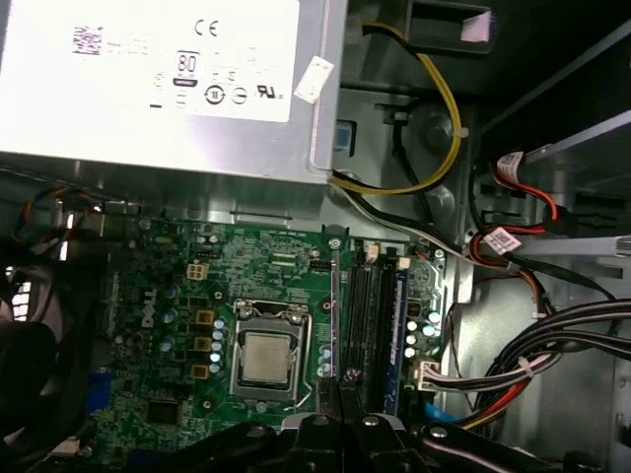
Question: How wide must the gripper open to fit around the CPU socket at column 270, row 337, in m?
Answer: 0.046 m

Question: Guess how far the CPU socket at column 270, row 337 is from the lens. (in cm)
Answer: 26.2 cm

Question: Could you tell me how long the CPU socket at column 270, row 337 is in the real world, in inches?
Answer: 2.5 in

